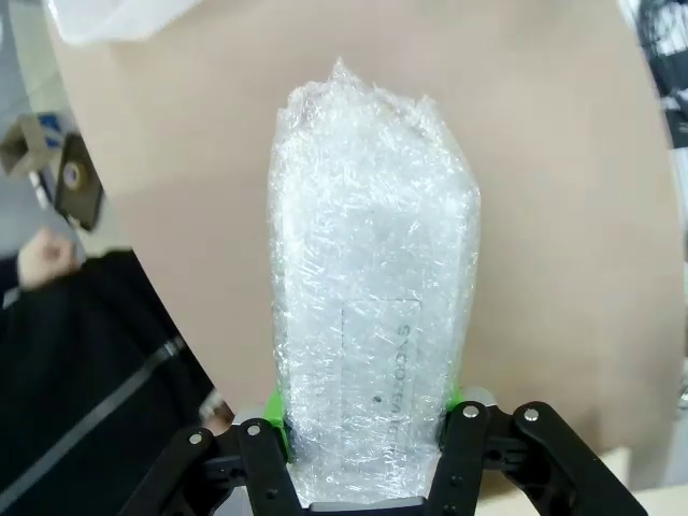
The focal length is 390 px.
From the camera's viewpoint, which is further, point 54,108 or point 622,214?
point 54,108

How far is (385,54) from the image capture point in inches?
12.36

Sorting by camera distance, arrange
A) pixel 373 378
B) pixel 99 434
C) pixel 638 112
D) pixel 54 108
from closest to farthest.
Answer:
1. pixel 373 378
2. pixel 638 112
3. pixel 99 434
4. pixel 54 108

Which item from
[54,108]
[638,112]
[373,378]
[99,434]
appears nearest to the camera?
[373,378]

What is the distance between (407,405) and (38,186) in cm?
199.1

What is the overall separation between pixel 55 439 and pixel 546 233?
0.556 m

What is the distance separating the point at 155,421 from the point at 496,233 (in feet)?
1.549

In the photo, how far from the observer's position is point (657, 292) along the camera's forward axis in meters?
0.347

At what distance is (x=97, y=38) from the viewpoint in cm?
24.7

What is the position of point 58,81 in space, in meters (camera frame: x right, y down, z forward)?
(-1.279, -0.815, 1.275)

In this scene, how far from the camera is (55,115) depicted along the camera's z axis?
132.2 centimetres

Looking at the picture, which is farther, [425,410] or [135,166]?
[135,166]

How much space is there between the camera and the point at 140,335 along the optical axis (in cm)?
46.3

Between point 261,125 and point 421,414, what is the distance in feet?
1.043

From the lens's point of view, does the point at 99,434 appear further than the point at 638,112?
Yes

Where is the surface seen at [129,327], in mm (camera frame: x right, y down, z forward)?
(-280, 86, 453)

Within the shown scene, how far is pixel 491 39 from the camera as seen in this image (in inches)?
11.58

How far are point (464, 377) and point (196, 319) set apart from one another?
319mm

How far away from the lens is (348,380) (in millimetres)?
101

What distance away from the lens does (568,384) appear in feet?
1.314

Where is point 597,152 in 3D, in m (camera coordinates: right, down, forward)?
(0.248, -0.107, 0.312)

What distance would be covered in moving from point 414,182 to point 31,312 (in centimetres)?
47.8

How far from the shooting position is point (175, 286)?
0.425 metres
